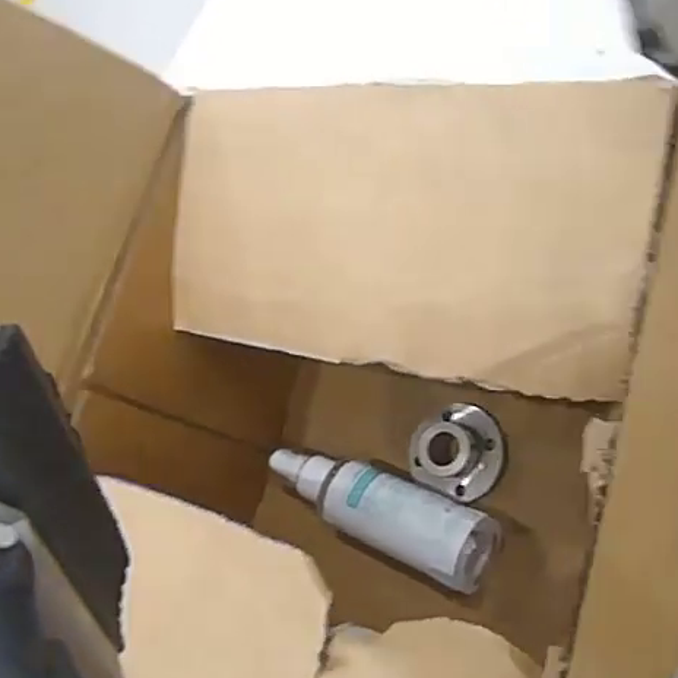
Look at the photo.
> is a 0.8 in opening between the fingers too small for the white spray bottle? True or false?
true
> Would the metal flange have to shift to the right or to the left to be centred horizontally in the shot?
left
